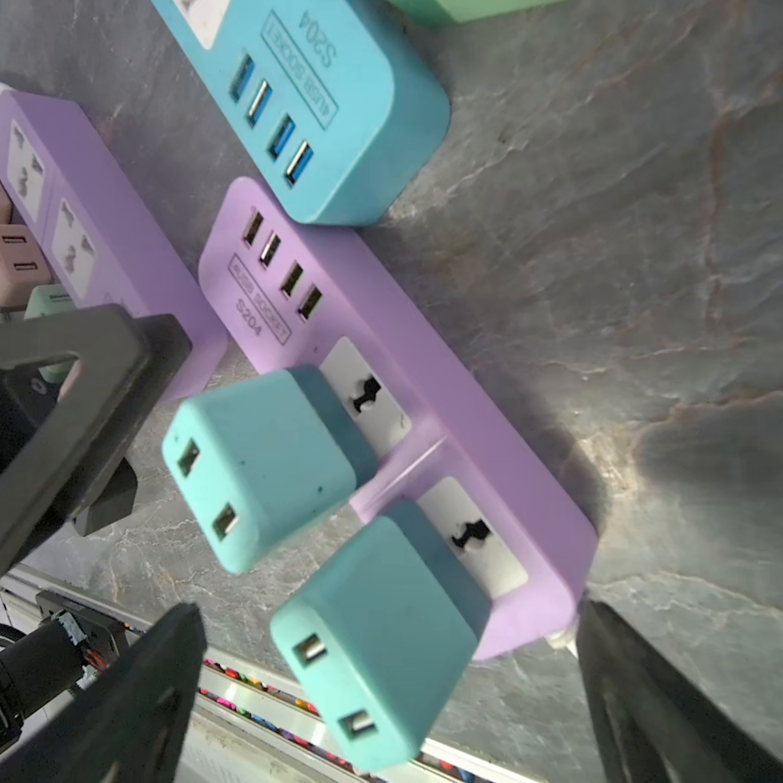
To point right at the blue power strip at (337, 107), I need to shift 1.2 cm to the left and 9.5 cm up.
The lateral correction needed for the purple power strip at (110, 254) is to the left.
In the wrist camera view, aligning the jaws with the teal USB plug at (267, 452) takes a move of 2.8 cm to the left and 2.4 cm up.
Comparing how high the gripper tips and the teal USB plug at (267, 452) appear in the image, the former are lower.
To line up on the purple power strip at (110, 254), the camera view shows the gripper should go up.
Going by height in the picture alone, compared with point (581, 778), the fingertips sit higher.
